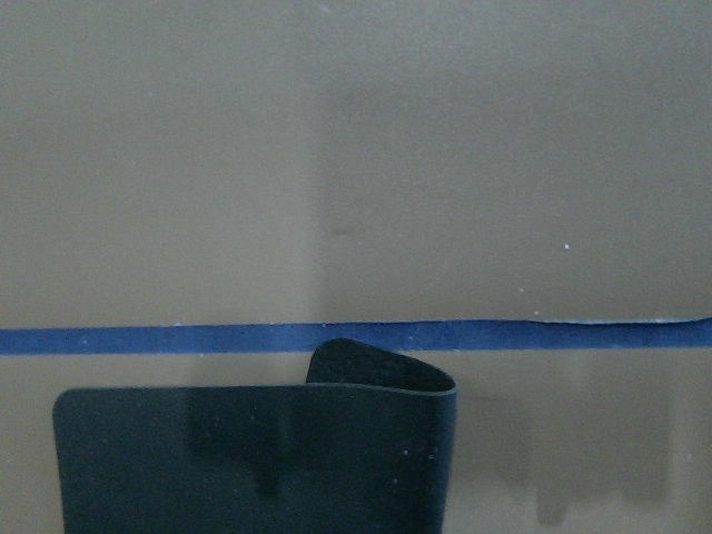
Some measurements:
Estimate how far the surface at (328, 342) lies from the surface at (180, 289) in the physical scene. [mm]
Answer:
57 mm.
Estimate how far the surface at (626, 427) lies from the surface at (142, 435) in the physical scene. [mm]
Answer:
155 mm.
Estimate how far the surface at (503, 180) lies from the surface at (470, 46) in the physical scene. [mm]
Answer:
45 mm.
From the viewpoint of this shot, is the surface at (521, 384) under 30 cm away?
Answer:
Yep.
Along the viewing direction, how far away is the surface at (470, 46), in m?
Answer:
0.17 m.
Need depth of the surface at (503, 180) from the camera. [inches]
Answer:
7 in.
